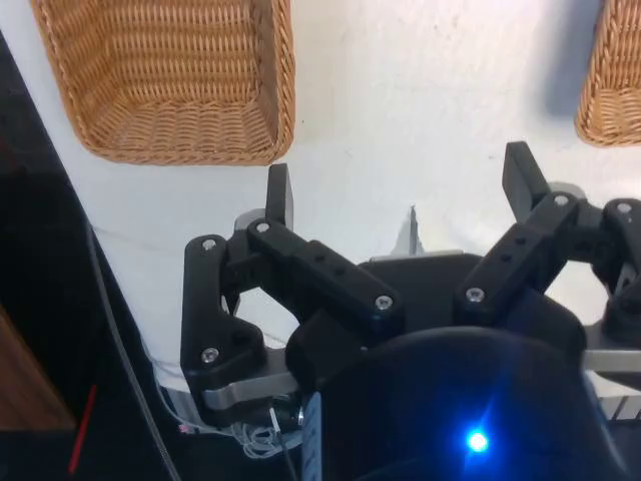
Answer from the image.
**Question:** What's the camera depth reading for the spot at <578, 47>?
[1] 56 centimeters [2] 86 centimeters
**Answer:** 1

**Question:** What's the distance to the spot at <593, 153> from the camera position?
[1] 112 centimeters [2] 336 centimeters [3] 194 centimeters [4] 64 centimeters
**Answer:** 4

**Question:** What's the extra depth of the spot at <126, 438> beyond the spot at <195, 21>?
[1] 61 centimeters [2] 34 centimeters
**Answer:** 1

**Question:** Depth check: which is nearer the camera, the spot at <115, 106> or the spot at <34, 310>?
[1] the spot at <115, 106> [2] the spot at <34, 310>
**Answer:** 1

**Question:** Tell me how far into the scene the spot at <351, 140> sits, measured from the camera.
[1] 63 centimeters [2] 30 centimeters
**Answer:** 1

